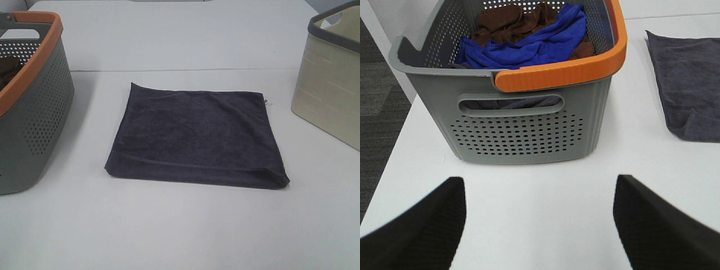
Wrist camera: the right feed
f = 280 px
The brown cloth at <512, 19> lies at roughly 58.6 centimetres from the camera.
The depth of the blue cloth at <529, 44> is 54.9 centimetres.
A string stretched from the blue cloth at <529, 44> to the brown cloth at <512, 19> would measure 8.1 centimetres.
